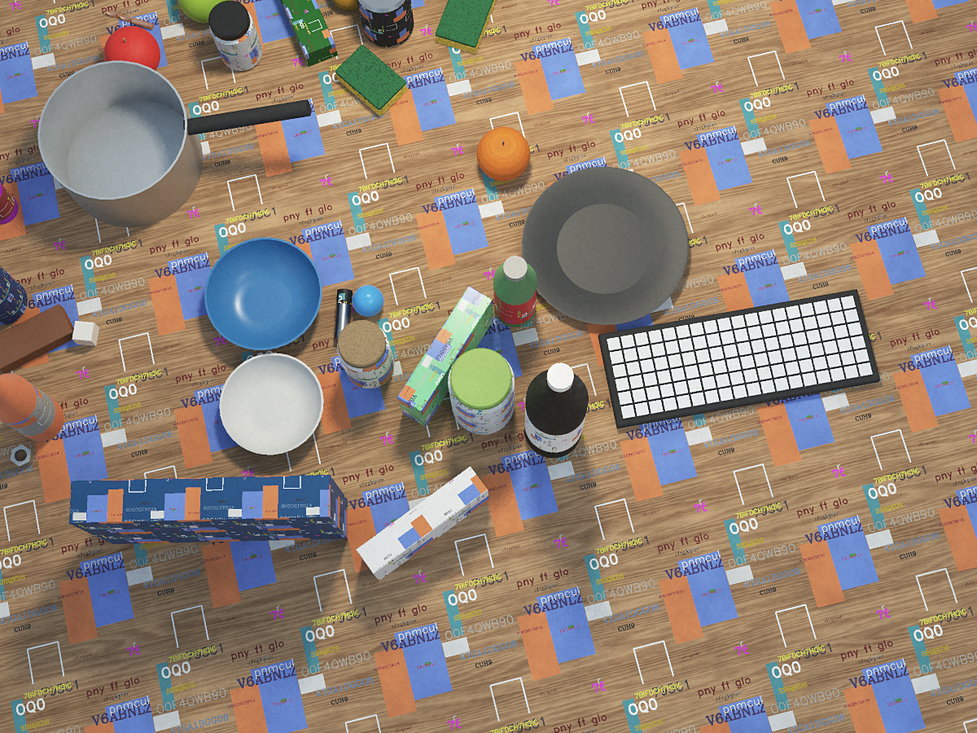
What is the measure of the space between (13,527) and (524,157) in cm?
84.4

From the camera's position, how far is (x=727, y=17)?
2.05 metres

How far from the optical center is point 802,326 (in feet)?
6.28

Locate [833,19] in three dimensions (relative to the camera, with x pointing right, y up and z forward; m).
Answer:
(0.496, 0.499, 2.046)

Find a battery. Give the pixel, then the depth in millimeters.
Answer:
[343, 310], 1927 millimeters

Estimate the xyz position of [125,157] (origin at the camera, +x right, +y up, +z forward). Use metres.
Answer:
(-0.512, 0.295, 2.005)

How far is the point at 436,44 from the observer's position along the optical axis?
204.6cm

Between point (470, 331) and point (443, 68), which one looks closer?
point (470, 331)

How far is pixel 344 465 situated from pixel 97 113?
0.63 metres

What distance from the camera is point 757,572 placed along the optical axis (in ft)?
6.07

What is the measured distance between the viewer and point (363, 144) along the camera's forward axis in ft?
6.59

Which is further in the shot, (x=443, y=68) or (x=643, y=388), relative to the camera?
(x=443, y=68)

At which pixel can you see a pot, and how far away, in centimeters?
(133, 141), 201.1 centimeters

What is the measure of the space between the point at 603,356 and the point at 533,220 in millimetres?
214

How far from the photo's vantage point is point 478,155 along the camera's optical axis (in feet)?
6.41

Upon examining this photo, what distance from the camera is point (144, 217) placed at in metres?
1.96

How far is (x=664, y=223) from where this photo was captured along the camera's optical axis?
195.9 centimetres

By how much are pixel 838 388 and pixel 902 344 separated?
11.0 cm
